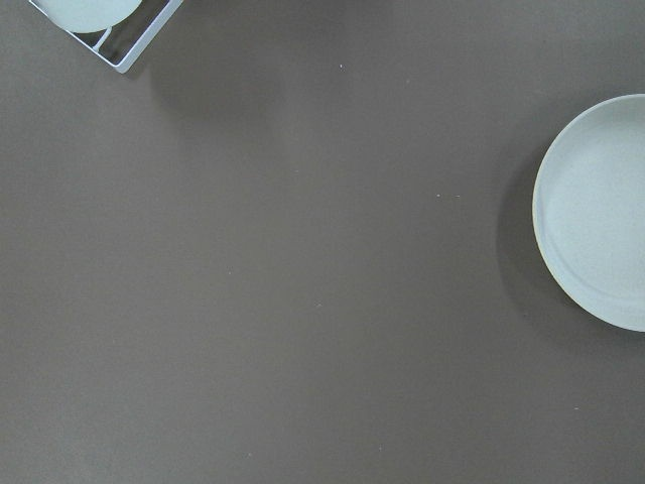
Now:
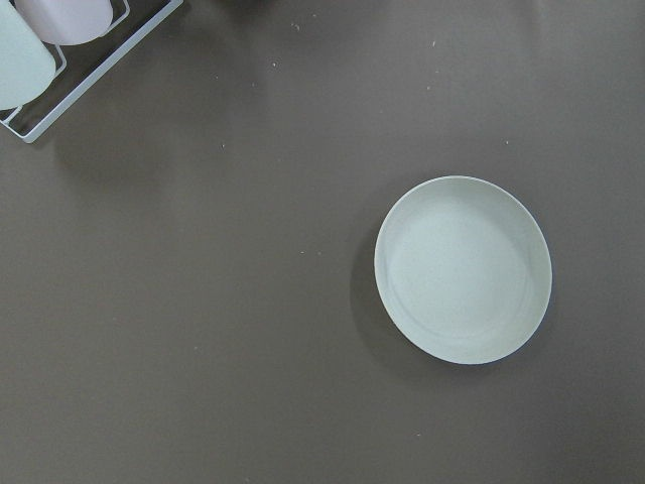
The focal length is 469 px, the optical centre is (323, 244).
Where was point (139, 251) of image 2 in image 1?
[251, 197]
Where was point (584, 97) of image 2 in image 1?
out of view
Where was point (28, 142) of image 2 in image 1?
[121, 72]
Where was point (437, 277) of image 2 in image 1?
[606, 225]
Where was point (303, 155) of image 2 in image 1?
[438, 75]
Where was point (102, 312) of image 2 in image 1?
[214, 266]
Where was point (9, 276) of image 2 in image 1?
[114, 228]
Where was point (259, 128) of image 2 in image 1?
[383, 42]
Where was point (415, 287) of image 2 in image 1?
[578, 237]
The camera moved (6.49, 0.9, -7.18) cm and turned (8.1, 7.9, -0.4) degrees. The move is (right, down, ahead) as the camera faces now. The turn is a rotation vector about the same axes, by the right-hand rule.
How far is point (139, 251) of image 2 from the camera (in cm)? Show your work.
In image 1: (251, 197)
Lens distortion: small
With the camera's turn undone = (251, 197) rotated by (-8.1, -7.9, 0.4) degrees = (183, 262)
Parallax in x = 183 − 139 = 44 px
Pixels from centre = 183 − 323 = -140 px
Depth = (focal length × move right − pixels from centre × move ahead) / parallax = (469 × 6.49 − (-140) × (-7.18)) / 44 = (3043.81 − 1005.2) / 44 = 2038.61 / 44 = 46.3 cm
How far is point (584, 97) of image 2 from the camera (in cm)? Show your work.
In image 1: out of view, so can't triangulate
Depth ≈ 58.9 cm
